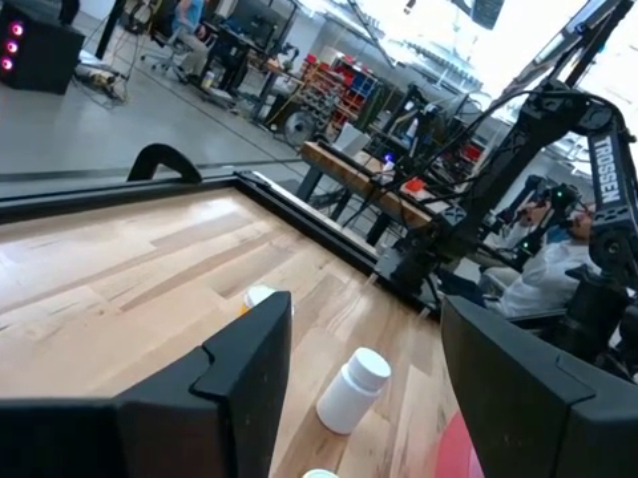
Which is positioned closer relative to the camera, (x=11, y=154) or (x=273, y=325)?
(x=273, y=325)

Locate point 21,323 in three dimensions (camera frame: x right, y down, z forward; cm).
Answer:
(-21.4, 6.1, 31.3)

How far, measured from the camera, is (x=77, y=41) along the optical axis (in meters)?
3.184

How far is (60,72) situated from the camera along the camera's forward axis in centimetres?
321.2

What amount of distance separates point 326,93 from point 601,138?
4627 mm

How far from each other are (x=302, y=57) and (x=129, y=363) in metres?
5.354

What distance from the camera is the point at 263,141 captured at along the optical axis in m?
5.165

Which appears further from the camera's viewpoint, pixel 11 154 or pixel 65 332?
pixel 11 154

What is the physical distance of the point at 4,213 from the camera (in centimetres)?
39.1

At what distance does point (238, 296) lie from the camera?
0.496m

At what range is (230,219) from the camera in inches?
26.43

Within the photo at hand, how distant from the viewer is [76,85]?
3.710 metres

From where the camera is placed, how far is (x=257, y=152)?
16.117 ft

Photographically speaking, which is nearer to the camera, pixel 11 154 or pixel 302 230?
pixel 302 230

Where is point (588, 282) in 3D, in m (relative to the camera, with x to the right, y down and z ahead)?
(0.334, 0.054, 0.520)

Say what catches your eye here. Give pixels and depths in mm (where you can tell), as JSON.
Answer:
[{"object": "bottles", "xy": [354, 389], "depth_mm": 363}, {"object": "person", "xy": [557, 259]}]

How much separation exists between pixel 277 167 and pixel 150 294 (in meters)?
4.216

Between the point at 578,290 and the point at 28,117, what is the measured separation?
3.207m
